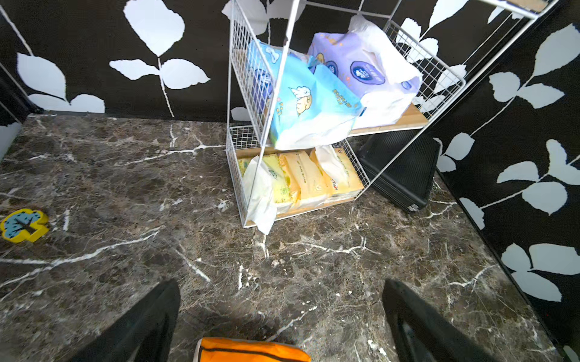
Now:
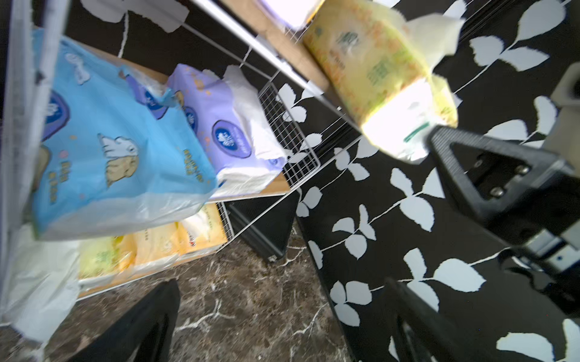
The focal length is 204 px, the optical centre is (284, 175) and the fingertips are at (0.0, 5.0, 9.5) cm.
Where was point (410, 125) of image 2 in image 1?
out of view
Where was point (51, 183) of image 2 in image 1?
[277, 114]
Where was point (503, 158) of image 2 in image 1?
out of view
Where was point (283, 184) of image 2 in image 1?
[418, 116]
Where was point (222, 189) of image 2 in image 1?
[363, 118]
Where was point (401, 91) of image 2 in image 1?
out of view
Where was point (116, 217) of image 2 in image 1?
[307, 130]
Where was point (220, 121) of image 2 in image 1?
[354, 62]
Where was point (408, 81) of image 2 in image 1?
out of view
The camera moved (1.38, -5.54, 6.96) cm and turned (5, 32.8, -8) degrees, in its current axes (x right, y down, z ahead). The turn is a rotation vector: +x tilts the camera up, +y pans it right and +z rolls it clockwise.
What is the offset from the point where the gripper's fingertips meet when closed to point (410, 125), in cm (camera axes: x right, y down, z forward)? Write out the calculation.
Match in image 1: out of view, so can't triangulate
Depth by eye ≈ 14.9 cm
Right of the camera ≈ 9.2 cm
Down from the camera ≈ -3.4 cm
Offset = (right, down, depth) - fingertips = (9.2, -3.4, 14.9) - (0.0, 5.0, 9.5) = (9.2, -8.4, 5.4) cm
Between the fingers? no
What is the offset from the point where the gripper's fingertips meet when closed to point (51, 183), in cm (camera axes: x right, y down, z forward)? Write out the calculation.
Match in image 1: (277, 114)
Lens distortion: small
Without the rotation = (277, 114) rotated by (-5, -32.8, 8) degrees = (155, 114)
Disparity in x = 155 - 51 = 104 px
Pixels from centre = 155 - 284 = -129 px
Depth = (focal length · move right - pixels from centre · move ahead) / disparity = (204 · 1.38 - (-129) · 6.96) / 104 = (281.52 - (-897.84)) / 104 = 1179.36 / 104 = 11.3 cm
Right of the camera = (x - centre x) · depth / focal length = (51 - 284) · 11.3 / 204 = -12.9 cm
Down from the camera = (y - centre y) · depth / focal length = (183 - 175) · 11.3 / 204 = 0.4 cm
Offset = (right, down, depth) - fingertips = (-12.9, 0.4, 11.3) - (0.0, 5.0, 9.5) = (-12.9, -4.6, 1.8) cm
Between the fingers? no
